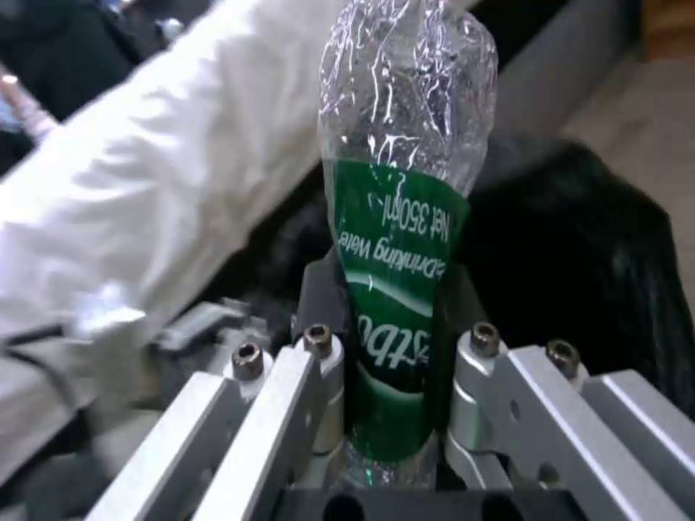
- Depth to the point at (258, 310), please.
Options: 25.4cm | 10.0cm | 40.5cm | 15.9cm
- 25.4cm
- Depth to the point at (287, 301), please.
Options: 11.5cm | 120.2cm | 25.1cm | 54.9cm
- 25.1cm
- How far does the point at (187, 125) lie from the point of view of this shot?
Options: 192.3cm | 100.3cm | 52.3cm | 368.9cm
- 52.3cm
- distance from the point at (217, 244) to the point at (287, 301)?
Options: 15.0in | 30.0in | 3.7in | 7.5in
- 15.0in
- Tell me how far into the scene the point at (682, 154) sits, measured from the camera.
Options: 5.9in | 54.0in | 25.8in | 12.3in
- 25.8in
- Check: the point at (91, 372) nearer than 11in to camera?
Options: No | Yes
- Yes
